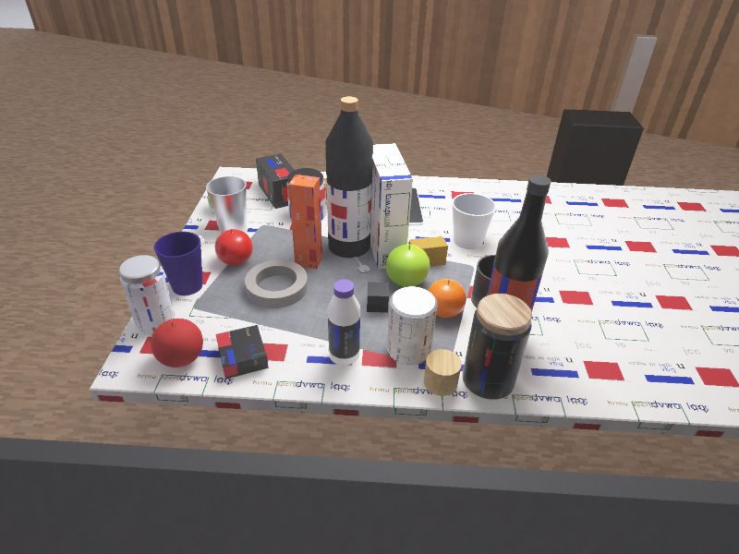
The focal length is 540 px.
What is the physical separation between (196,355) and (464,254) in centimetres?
56.9

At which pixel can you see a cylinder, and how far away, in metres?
[442,372], 0.801 metres

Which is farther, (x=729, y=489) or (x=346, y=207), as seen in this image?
(x=346, y=207)

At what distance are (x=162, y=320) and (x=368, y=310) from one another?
1.155ft

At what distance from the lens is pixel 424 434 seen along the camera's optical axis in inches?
65.50

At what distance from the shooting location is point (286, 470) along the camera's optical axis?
0.44 meters

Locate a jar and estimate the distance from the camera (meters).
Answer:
(146, 292), 0.855 meters

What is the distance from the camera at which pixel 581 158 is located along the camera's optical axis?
1926 millimetres

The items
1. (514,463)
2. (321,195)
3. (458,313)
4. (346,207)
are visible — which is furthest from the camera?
(514,463)

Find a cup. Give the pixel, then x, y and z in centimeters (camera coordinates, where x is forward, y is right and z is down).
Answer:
[470, 224], at (108.4, 20.4, -10.5)

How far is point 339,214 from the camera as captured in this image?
103.8 cm

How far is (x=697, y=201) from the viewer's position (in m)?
1.31

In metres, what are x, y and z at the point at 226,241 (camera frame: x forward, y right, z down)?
(1.026, -0.272, -0.068)

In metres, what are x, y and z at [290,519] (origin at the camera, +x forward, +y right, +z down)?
(0.478, -0.070, 0.215)

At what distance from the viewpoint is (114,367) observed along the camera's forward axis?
0.86 metres

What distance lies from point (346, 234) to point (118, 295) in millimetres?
1442

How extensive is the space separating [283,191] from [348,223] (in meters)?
0.25

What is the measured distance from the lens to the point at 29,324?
78.62 inches

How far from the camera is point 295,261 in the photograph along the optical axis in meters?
1.07

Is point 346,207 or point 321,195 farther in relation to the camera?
point 321,195
